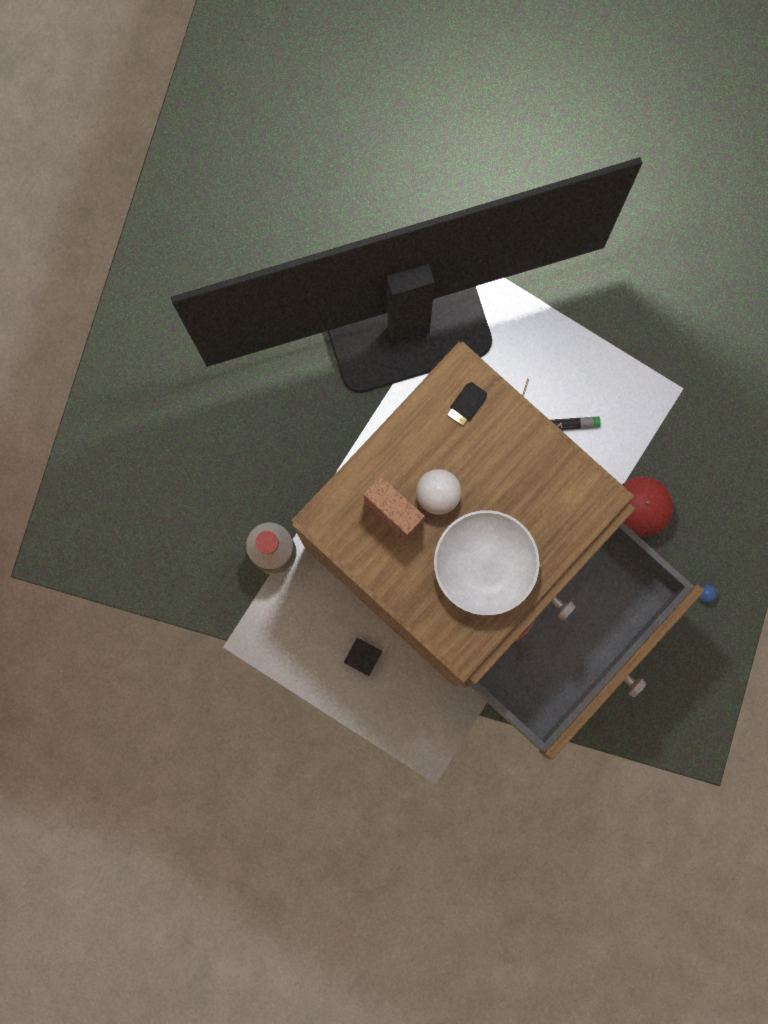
[request] depth of the ball at pixel <438, 491>
[reply] 6.3 ft
[request] depth of the box at pixel <393, 508>
[reply] 6.3 ft
[request] depth of the monitor at pixel <404, 282>
[reply] 6.7 ft
[request] depth of the spot at <36, 965>
[reply] 10.2 ft
[request] depth of the bottle at pixel <271, 548>
[reply] 7.0 ft
